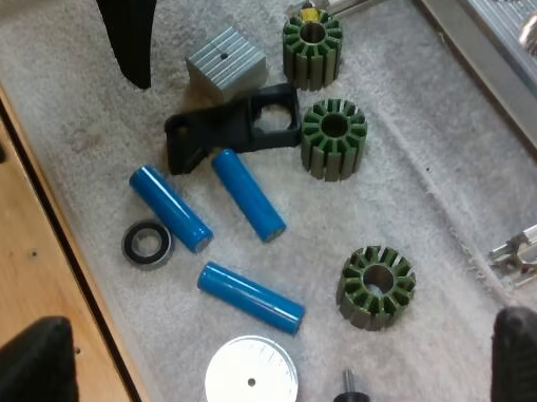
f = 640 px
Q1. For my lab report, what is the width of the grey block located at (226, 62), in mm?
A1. 47

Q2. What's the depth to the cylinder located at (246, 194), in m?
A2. 0.40

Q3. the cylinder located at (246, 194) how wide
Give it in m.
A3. 0.02

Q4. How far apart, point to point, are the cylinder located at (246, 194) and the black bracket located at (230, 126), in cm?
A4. 5

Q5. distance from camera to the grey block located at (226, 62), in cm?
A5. 42

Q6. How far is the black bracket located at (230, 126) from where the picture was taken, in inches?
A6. 16

